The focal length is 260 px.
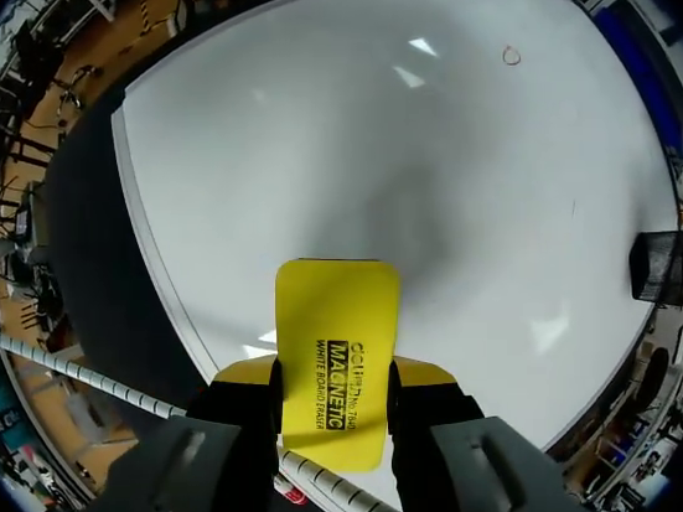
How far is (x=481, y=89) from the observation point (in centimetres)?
16.5

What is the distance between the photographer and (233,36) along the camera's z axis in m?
0.16

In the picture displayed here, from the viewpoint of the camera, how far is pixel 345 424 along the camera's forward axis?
0.09m

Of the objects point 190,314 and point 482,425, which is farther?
point 190,314

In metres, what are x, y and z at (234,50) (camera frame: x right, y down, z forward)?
(-0.091, -0.176, 0.158)

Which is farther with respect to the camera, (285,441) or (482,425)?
(285,441)

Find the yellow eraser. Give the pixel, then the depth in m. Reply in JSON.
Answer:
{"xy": [337, 346], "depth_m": 0.091}

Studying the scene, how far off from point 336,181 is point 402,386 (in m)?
0.13

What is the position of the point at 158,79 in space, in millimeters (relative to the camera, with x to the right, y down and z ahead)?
(-171, -163, 157)

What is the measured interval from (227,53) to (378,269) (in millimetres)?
219

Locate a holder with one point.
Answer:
[658,265]

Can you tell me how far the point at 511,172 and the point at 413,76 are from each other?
108 millimetres

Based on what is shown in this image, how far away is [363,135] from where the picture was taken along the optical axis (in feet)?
0.54

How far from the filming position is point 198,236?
0.532 ft

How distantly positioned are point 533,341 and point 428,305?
0.12 metres

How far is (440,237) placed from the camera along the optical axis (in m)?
0.17

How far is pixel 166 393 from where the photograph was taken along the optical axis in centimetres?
16.4

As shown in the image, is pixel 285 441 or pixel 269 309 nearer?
pixel 285 441

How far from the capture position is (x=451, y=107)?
16.5 cm
